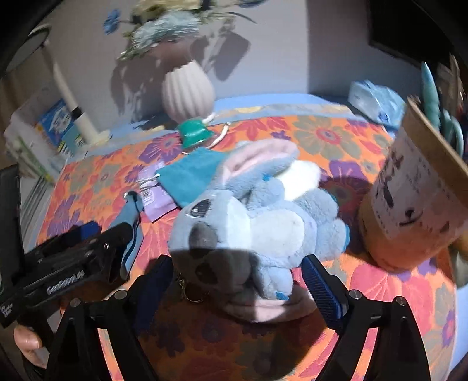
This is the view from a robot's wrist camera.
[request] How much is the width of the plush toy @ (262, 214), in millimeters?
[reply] about 86 millimeters
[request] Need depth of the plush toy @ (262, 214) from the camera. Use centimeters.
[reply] about 11.4 centimeters
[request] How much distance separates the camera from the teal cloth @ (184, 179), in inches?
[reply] about 7.5 inches
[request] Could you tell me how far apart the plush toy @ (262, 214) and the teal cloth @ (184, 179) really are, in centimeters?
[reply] about 11.2 centimeters
